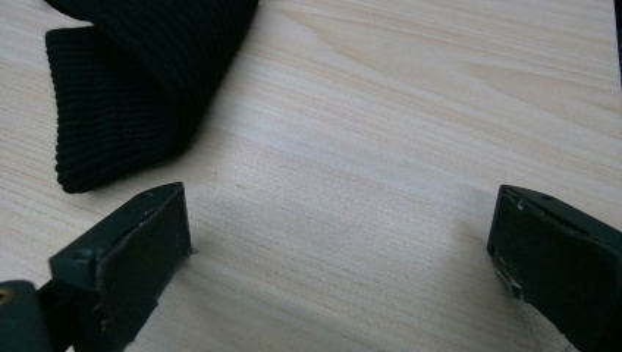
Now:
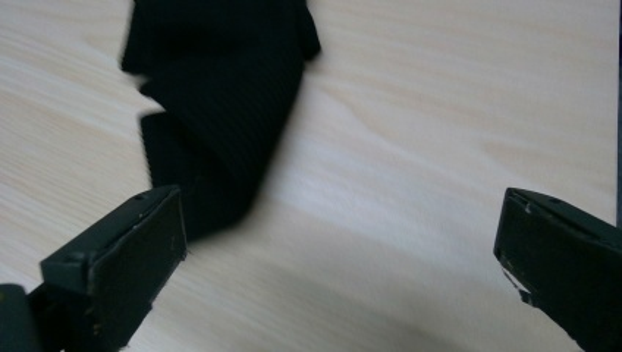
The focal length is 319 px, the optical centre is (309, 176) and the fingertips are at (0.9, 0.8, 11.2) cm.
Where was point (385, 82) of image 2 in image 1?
[356, 5]
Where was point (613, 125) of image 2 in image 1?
[613, 44]
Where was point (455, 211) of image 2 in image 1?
[443, 138]
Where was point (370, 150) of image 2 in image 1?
[340, 75]
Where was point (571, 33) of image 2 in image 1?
out of view
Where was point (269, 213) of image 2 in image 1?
[213, 145]
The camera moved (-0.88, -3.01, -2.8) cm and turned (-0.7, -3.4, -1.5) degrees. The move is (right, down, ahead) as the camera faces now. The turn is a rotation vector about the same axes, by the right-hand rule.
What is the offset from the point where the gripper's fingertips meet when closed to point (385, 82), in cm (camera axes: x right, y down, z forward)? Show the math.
Match in image 1: (356, 5)
Lens distortion: small
Corrected for the turn = (356, 5) rotated by (0.7, 3.4, 1.5) degrees = (381, 0)
Disparity in y = 0 - 82 = -82 px
Pixels from centre = 0 - 176 = -176 px
Depth = (focal length · move down - pixels from centre · move ahead) / disparity = (319 · (-3.01) - (-176) · (-2.8)) / (-82) = (-960.19 - 492.8) / (-82) = -1452.99 / (-82) = 17.7 cm
Right of the camera = (x - centre x) · depth / focal length = (385 - 309) · 17.7 / 319 = 4.2 cm
Down from the camera = (y - centre y) · depth / focal length = (82 - 176) · 17.7 / 319 = -5.2 cm
Offset = (right, down, depth) - fingertips = (4.2, -5.2, 17.7) - (0.9, 0.8, 11.2) = (3.3, -6.0, 6.5) cm
Between the fingers? no
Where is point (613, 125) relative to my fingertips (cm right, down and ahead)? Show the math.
Match in image 1: (613, 44)
Lens distortion: small
Corrected for the turn = (613, 44) rotated by (0.7, 3.4, 1.5) degrees = (657, 40)
Disparity in y = 40 - 125 = -85 px
Pixels from centre = 40 - 176 = -136 px
Depth = (focal length · move down - pixels from centre · move ahead) / disparity = (319 · (-3.01) - (-136) · (-2.8)) / (-85) = (-960.19 - 380.8) / (-85) = -1340.99 / (-85) = 15.8 cm
Right of the camera ≈ 15.2 cm
Down from the camera ≈ -2.6 cm
Offset = (right, down, depth) - fingertips = (15.2, -2.6, 15.8) - (0.9, 0.8, 11.2) = (14.3, -3.4, 4.6) cm
Between the fingers? no
